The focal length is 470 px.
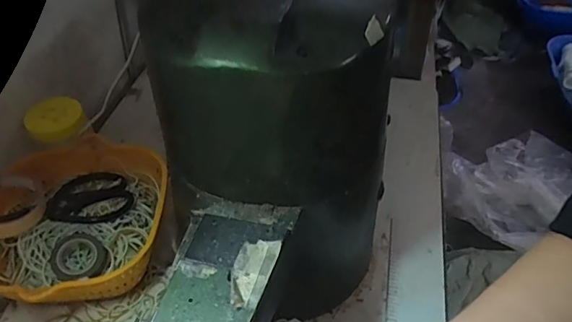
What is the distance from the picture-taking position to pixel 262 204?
38.5 cm

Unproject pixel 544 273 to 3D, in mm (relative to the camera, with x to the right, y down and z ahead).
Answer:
(161, 70, 295)

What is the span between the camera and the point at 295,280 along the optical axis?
504 millimetres

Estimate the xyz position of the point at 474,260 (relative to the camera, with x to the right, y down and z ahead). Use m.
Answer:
(0.539, 0.287, 1.352)

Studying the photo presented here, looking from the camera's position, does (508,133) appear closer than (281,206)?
No

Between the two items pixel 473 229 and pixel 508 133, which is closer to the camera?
pixel 473 229

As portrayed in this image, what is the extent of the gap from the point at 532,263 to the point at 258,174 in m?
0.200

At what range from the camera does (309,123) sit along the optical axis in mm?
335

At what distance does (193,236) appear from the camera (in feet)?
1.231

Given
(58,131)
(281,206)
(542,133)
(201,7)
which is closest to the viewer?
(201,7)

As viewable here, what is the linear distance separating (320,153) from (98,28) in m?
0.486

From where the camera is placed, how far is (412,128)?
2.312ft

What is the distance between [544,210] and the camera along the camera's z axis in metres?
1.452

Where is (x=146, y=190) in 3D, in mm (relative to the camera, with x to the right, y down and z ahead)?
(-178, 38, 601)

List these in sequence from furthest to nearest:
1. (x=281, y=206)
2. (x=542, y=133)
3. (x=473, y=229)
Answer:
(x=542, y=133)
(x=473, y=229)
(x=281, y=206)

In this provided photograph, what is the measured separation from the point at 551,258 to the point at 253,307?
198mm

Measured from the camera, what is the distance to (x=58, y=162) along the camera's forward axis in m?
0.585

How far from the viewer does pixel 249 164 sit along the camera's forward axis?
0.365 meters

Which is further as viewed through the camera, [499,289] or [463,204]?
[463,204]

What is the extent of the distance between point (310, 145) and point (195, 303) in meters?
0.139

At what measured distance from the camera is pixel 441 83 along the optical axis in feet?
5.518

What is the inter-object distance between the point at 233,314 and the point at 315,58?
0.600ft

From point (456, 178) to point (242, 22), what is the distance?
1330 millimetres
